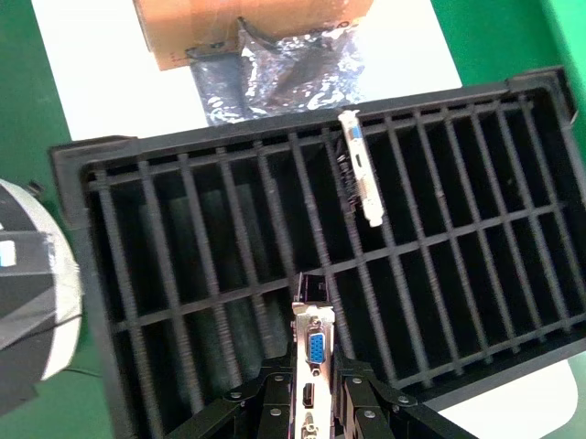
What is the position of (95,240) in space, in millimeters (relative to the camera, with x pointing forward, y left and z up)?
(321, 179, -17)

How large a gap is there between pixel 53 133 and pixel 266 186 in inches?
38.04

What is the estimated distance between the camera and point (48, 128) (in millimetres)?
1031

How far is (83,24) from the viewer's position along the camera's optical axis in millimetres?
485

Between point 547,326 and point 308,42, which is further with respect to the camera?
point 308,42

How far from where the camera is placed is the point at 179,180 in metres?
0.395

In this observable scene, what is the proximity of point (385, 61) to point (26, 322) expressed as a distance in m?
0.905

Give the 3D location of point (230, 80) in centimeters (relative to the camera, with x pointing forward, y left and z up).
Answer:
(49.4, 8.9, 19.6)

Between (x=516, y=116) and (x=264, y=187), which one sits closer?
(x=264, y=187)

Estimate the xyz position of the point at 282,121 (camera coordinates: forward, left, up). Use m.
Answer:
(0.369, 0.013, 0.103)

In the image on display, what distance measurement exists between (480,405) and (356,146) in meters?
0.452

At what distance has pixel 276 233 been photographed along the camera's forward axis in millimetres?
372

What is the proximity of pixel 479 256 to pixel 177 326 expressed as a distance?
34.5cm

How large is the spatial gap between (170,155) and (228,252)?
0.170 metres

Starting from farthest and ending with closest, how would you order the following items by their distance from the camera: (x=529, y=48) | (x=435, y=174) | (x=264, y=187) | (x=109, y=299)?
(x=529, y=48), (x=435, y=174), (x=264, y=187), (x=109, y=299)

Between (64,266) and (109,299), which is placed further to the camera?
(64,266)

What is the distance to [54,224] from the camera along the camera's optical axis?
86.3cm

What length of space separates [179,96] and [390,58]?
338mm

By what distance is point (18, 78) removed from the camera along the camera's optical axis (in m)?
1.032

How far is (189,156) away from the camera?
0.362 m

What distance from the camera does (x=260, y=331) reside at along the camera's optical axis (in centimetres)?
36.1

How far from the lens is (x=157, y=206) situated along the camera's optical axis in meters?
0.347

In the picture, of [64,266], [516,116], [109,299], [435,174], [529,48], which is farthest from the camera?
[64,266]
